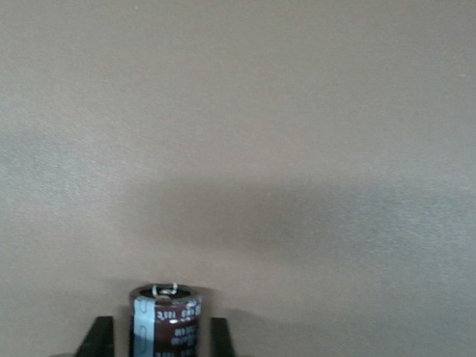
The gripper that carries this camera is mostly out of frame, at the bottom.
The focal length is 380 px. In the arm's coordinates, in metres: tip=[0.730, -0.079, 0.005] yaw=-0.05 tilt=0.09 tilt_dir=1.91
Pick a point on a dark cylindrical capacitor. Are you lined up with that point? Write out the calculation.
Dark cylindrical capacitor: at (166, 311)
Spot straight below the gripper: (160, 351)
Gap right in the picture ≈ 0.005 m
Gap up in the picture ≈ 0.023 m
Picture right, in the arm's axes = (cos(yaw), sin(yaw)) = (cos(-0.05), sin(-0.05)) = (0.999, -0.050)
Picture up, in the arm's axes = (-sin(yaw), cos(yaw)) = (0.050, 0.999)
Move = gap right × picture right + gap up × picture up = 0.005 × (0.999, -0.050) + 0.023 × (0.050, 0.999) = (0.006, 0.023) m
Target = tip + move = (0.730, -0.079) + (0.006, 0.023) = (0.736, -0.056) m
Distance to move = √(0.006² + 0.023²) = 0.024 m
Lined up (within 0.02 m)? 0.024 ≥ 0.02, so no
